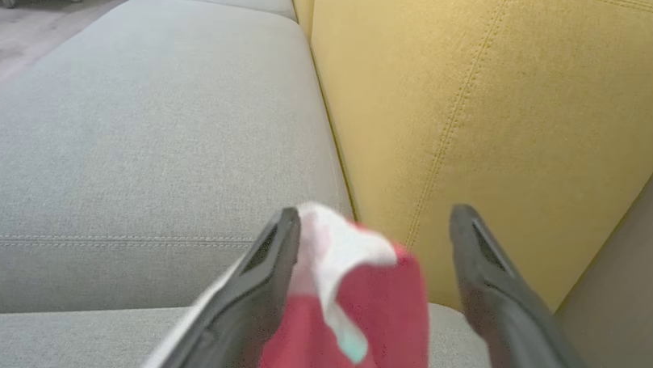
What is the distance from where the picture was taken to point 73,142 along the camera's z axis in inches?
20.86

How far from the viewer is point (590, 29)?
0.329 m

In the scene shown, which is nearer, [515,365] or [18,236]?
[515,365]

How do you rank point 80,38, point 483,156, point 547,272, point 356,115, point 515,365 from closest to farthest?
point 515,365 → point 483,156 → point 547,272 → point 356,115 → point 80,38

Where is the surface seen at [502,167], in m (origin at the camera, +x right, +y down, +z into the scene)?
(0.177, -0.016, 0.385)

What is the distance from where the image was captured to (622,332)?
0.480 meters

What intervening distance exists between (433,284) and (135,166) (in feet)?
1.291

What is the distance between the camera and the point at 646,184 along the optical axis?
1.491 feet

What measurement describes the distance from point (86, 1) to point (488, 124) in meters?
2.681

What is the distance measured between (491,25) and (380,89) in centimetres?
19.4

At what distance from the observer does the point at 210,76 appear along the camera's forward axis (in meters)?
0.764

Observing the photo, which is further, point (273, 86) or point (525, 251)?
point (273, 86)

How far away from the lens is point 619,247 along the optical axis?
48.7cm

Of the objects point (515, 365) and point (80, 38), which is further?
point (80, 38)

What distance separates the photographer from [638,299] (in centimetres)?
46.1

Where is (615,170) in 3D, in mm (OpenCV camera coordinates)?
(312, -15, 398)

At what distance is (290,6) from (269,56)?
0.714 meters

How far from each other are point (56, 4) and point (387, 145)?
2493 millimetres

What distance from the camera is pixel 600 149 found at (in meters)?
0.381

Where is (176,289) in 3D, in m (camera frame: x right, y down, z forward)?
(-0.166, 0.117, 0.459)

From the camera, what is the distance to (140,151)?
0.535m

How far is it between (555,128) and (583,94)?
39 millimetres

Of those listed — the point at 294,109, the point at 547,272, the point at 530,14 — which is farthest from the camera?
the point at 294,109
